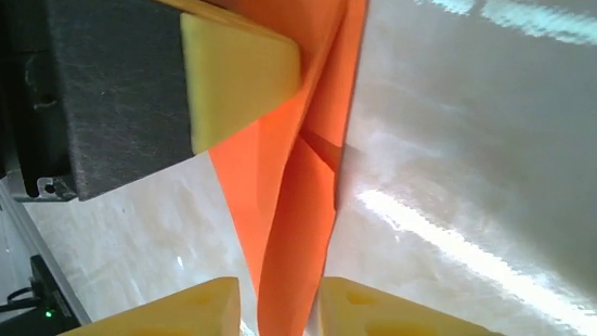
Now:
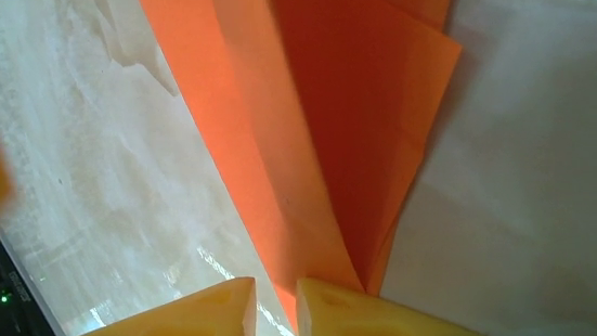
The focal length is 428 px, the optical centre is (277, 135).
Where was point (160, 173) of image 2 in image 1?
[209, 205]
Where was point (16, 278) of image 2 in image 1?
[59, 296]
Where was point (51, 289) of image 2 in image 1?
[96, 304]
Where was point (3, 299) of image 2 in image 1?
[48, 314]
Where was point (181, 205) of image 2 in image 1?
[222, 226]
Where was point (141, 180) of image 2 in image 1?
[194, 210]
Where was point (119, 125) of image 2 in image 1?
[181, 173]
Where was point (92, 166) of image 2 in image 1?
[155, 200]
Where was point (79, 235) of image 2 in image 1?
[134, 254]
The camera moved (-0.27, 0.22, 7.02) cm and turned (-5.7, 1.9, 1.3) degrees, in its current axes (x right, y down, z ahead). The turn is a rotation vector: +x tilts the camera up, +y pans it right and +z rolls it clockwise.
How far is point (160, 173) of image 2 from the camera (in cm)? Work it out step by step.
In image 1: (209, 205)
Lens distortion: small
Without the rotation = (209, 205) rotated by (5.7, -1.9, -1.3) degrees = (196, 164)
Disparity in x = 196 - 160 = 36 px
Pixels from centre = 196 - 277 = -81 px
Depth = (focal length * move right - pixels from centre * move ahead) / disparity = (428 * (-0.27) - (-81) * 7.02) / 36 = (-115.56 - (-568.62)) / 36 = 453.06 / 36 = 12.6 cm
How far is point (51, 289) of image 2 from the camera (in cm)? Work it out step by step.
In image 1: (96, 304)
Lens distortion: small
Without the rotation = (96, 304) rotated by (5.7, -1.9, -1.3) degrees = (89, 263)
Disparity in x = 89 - 51 = 38 px
Pixels from centre = 89 - 277 = -188 px
Depth = (focal length * move right - pixels from centre * move ahead) / disparity = (428 * (-0.27) - (-188) * 7.02) / 38 = (-115.56 - (-1319.76)) / 38 = 1204.2 / 38 = 31.7 cm
